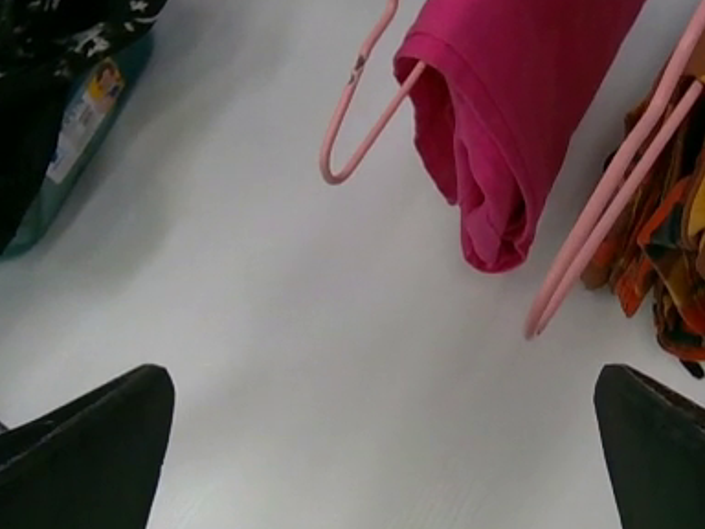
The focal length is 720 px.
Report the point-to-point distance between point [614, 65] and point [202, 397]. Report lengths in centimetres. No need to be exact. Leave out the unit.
46
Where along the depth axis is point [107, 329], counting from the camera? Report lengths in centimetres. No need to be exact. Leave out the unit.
65
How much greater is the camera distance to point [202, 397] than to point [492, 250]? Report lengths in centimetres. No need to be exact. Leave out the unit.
14
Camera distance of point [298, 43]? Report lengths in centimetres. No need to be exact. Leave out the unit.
73
